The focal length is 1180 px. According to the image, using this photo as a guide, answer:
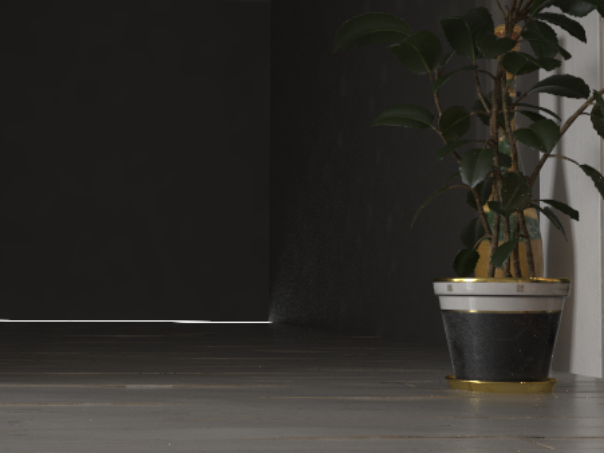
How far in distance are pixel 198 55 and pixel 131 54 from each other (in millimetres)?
547

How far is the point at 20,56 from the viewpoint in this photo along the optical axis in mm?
9279

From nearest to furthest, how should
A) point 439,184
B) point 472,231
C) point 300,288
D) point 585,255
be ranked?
point 472,231 → point 585,255 → point 439,184 → point 300,288

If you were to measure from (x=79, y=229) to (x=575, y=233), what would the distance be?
6.02 m

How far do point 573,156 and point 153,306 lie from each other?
594 centimetres

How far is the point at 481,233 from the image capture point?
3497 mm

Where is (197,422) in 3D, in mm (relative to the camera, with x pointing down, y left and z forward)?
(379, 202, 2276)

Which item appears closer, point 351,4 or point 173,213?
point 351,4

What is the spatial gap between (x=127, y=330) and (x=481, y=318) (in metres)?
4.41

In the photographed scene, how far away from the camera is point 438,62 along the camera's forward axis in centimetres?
325

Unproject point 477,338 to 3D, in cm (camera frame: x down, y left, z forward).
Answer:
(29, -45, 313)

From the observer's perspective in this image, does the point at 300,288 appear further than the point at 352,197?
Yes

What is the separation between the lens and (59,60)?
9.36m

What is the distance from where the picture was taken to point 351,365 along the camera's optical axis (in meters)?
4.16

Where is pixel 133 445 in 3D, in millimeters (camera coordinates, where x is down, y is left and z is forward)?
(360, 277, 1930)

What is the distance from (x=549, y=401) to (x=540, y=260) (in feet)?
3.26

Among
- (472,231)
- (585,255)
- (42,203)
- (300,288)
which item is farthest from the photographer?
(42,203)

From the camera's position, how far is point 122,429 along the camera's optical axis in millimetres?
2133

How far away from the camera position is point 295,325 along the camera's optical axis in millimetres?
8712

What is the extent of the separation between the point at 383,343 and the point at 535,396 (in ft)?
9.33

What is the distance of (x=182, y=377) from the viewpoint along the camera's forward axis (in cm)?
343

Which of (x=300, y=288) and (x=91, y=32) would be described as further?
(x=91, y=32)

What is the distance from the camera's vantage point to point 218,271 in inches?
377
